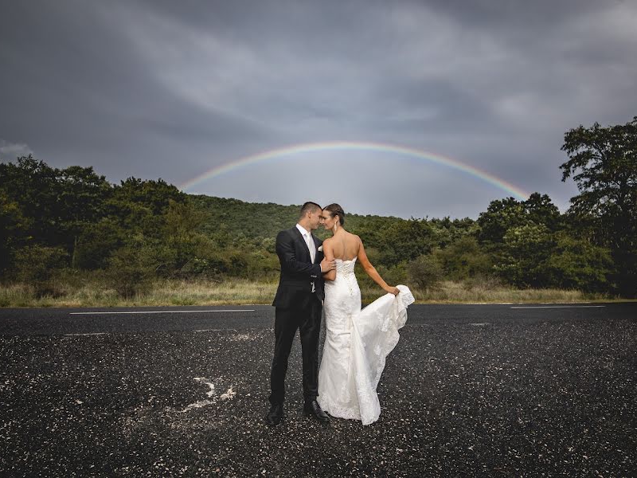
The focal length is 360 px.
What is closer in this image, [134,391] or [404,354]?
[134,391]

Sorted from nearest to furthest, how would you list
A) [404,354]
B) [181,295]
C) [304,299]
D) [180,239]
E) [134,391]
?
[304,299] < [134,391] < [404,354] < [181,295] < [180,239]

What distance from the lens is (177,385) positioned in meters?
5.06

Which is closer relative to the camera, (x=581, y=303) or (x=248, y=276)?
(x=581, y=303)

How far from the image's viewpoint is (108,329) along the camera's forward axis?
8447 mm

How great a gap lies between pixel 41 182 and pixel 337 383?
108 ft

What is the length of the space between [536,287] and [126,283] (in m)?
22.3

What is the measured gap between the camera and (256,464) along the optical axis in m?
3.13

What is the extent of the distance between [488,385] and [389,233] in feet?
66.4

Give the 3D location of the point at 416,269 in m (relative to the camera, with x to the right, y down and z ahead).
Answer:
(4.69, 1.47, 17.30)

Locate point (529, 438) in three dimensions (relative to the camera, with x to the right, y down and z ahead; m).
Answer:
(2.13, 2.01, 3.65)

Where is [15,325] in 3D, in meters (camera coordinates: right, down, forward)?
(-7.23, 2.07, 8.80)

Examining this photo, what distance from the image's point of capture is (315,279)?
4.01m

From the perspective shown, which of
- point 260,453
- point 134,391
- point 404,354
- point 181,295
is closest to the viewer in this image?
point 260,453

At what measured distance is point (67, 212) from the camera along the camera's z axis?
92.6 ft

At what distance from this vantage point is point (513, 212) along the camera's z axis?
1390 inches

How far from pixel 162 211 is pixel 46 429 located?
1393 inches

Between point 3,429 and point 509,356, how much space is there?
24.3 feet

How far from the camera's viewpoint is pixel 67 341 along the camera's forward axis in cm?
735

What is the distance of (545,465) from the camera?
10.3 ft

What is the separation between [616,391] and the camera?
505 cm

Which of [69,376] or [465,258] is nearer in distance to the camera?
[69,376]

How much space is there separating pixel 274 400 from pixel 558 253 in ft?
72.2
